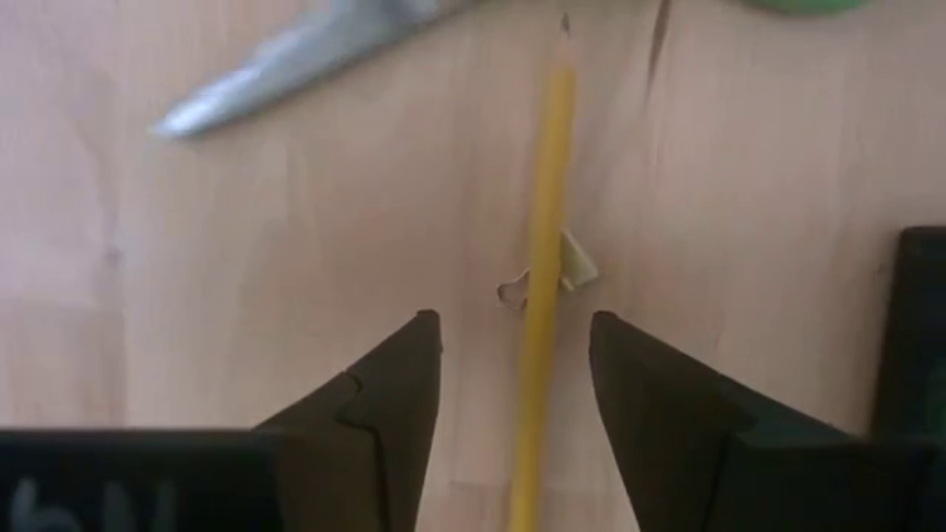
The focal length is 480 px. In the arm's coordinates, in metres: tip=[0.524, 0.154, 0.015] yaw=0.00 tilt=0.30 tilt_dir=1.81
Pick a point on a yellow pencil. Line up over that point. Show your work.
Yellow pencil: pixel (547, 222)
Going straight down, the gripper lands at: (518, 332)
Offset right in the image ≈ 0.007 m
Offset up in the image ≈ 0.028 m
Image right, in the arm's axes = (cos(yaw), sin(yaw)) = (cos(0.00), sin(0.00)) = (1.000, 0.000)
Image up, in the arm's axes = (-sin(yaw), cos(yaw)) = (0.000, 1.000)
Move = offset right × image right + offset up × image up = 0.007 × (1.000, 0.000) + 0.028 × (0.000, 1.000) = (0.007, 0.028) m
Target = tip + move = (0.524, 0.154) + (0.007, 0.028) = (0.531, 0.182) m
Distance to move = √(0.007² + 0.028²) = 0.029 m
Lined up to begin with (within 0.02 m)? 0.029 ≥ 0.02, so no
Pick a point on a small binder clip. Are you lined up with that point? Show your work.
Small binder clip: pixel (569, 266)
Going straight down, the gripper lands at: (518, 332)
Offset right in the image ≈ 0.013 m
Offset up in the image ≈ 0.017 m
Image right, in the arm's axes = (cos(yaw), sin(yaw)) = (cos(0.00), sin(0.00)) = (1.000, 0.000)
Image up, in the arm's axes = (-sin(yaw), cos(yaw)) = (0.000, 1.000)
Move = offset right × image right + offset up × image up = 0.013 × (1.000, 0.000) + 0.017 × (0.000, 1.000) = (0.013, 0.017) m
Target = tip + move = (0.524, 0.154) + (0.013, 0.017) = (0.537, 0.171) m
Distance to move = √(0.013² + 0.017²) = 0.021 m
Lined up (within 0.02 m)? 0.021 ≥ 0.02, so no
